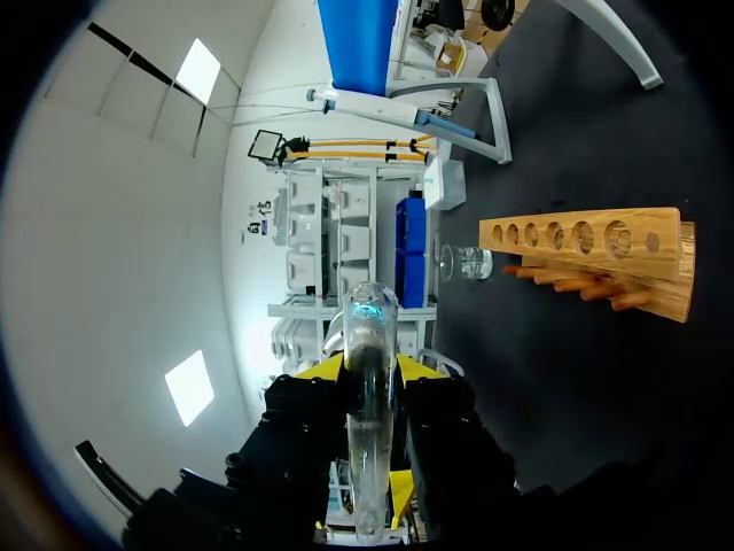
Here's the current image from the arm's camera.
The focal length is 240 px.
1. Tell me if the spot at pixel 414,258 is beyond 0.8 meters from the camera. Yes or no?
Yes
2. Would you say the spot at pixel 251,388 lies more than 4 meters from where the camera is? Yes or no?
No
3. How far is the spot at pixel 391,111 from me, looking through this camera in m?
0.25 meters
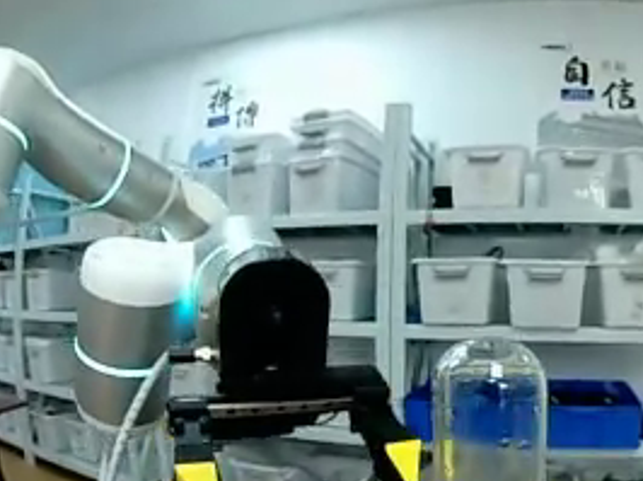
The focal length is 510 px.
4. Tell me if the spot at pixel 363,296 is beyond 2.9 meters from the camera. Yes or no?
No
5. Would you say the spot at pixel 313,167 lies more than 4 meters from where the camera is? Yes or no?
No
6. How far is the spot at pixel 100,54 from me, looking through this camera in m?
3.26 meters
